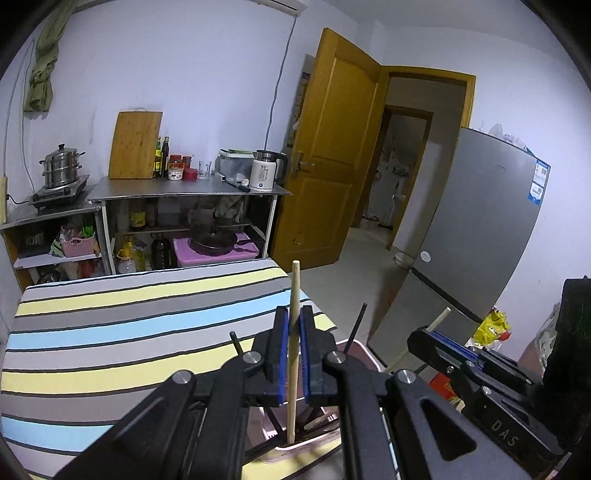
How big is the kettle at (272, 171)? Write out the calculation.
True span: about 19.5 cm
Edge pixels: (251, 169), (285, 173)
Apparent span = sqrt((285 - 251)^2 + (173 - 169)^2) = 34 px
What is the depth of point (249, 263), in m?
0.636
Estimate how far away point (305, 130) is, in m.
1.294
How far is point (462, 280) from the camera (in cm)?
81.0
